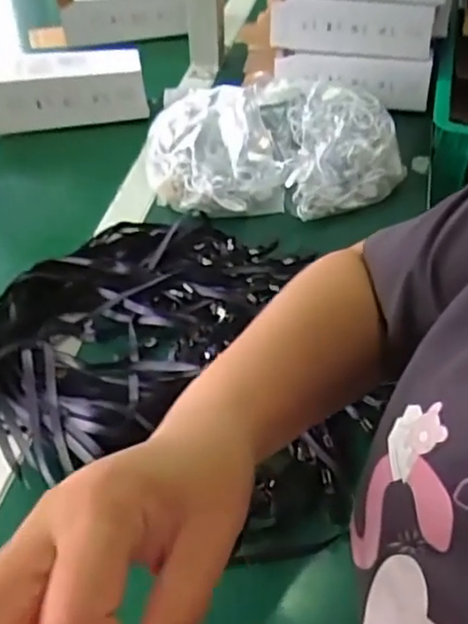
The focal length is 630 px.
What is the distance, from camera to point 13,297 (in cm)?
57.0

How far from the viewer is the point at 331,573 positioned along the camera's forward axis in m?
0.427

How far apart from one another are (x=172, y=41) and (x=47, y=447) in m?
0.718

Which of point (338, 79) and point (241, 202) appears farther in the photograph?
point (338, 79)

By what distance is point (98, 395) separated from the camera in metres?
0.519

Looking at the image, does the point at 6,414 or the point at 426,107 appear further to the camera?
the point at 426,107

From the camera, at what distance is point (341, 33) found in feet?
2.454

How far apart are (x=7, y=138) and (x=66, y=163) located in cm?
8.2

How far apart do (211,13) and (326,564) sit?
34.20 inches

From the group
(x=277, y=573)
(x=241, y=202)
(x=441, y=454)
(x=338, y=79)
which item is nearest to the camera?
(x=441, y=454)

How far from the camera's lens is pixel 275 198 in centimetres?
66.9

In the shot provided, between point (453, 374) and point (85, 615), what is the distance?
18.2 cm

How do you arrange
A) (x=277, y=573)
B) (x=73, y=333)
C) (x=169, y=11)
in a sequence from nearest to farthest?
(x=277, y=573) < (x=73, y=333) < (x=169, y=11)

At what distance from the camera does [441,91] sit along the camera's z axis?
30.17 inches

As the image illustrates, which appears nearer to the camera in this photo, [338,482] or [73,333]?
[338,482]

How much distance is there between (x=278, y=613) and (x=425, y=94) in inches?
25.77

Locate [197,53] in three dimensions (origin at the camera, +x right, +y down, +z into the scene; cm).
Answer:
(-5.9, -43.6, 110.8)

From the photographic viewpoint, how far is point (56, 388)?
0.508 meters

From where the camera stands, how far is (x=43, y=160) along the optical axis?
2.550 feet

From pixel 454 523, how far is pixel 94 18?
0.913m

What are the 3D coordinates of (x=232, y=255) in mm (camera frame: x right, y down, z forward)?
(0, -54, 620)

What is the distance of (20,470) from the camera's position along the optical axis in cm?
47.0

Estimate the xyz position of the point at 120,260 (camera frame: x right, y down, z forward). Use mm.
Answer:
(-106, -48, 614)
